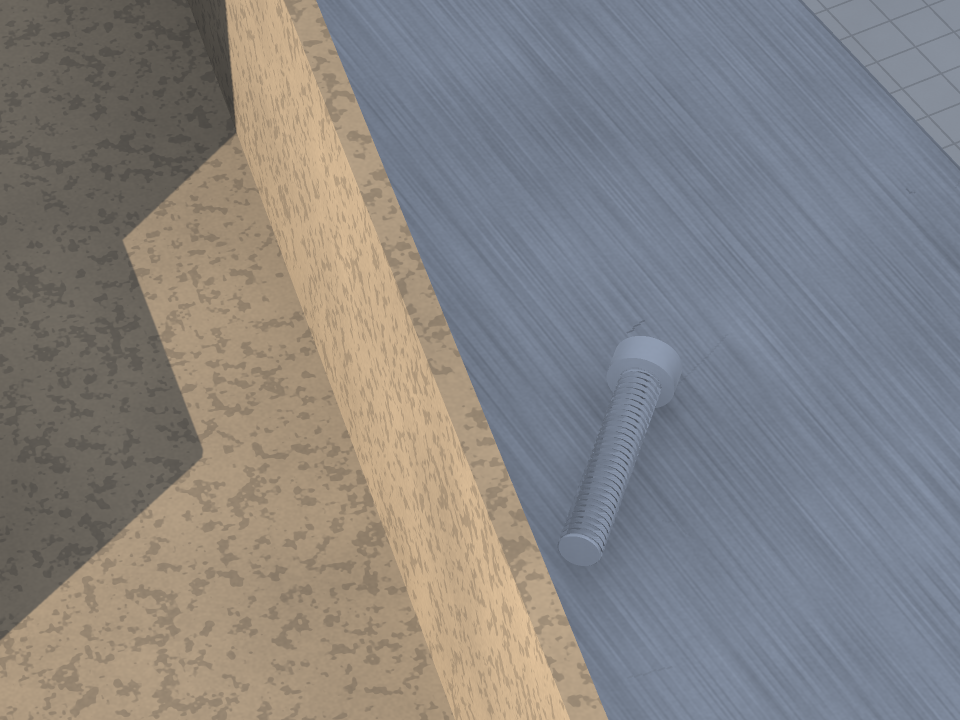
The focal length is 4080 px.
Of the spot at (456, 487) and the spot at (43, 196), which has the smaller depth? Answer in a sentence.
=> The spot at (456, 487) is the nearer one.
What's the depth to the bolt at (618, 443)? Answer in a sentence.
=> That's 704mm.
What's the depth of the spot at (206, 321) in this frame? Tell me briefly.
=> About 735mm from the camera.
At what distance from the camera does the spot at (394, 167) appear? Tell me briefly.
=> Around 767mm.
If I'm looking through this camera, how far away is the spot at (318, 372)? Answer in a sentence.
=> I'd say 725mm.
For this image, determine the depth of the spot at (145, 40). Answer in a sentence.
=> I'd estimate 789mm.
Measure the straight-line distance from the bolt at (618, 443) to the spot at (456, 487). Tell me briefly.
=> Best guess: 84mm.
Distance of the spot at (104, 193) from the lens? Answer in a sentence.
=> It's about 758mm away.
